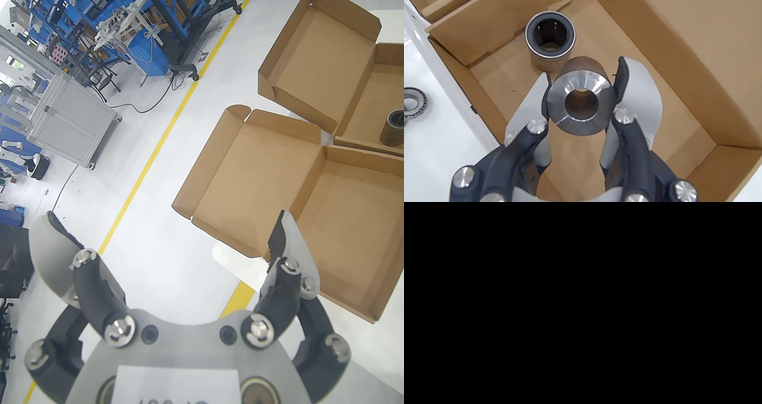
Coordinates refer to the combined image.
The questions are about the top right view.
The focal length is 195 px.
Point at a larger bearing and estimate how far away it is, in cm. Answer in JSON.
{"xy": [408, 103], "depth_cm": 22.9}
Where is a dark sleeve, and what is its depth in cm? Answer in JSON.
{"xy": [549, 42], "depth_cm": 23.8}
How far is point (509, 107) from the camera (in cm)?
24.3
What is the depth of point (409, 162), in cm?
22.0
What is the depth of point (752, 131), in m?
0.190
